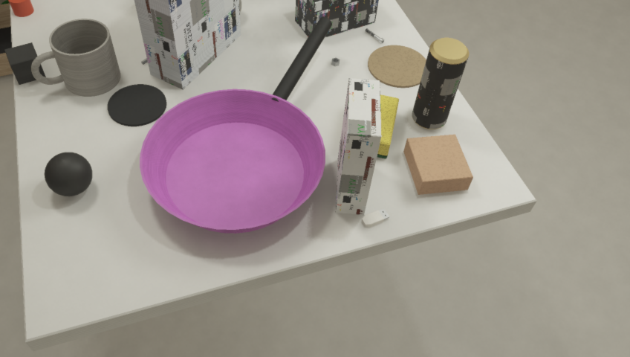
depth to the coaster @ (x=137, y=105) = 85 centimeters.
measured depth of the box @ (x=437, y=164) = 78 centimeters.
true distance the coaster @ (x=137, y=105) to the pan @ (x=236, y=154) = 18 centimeters.
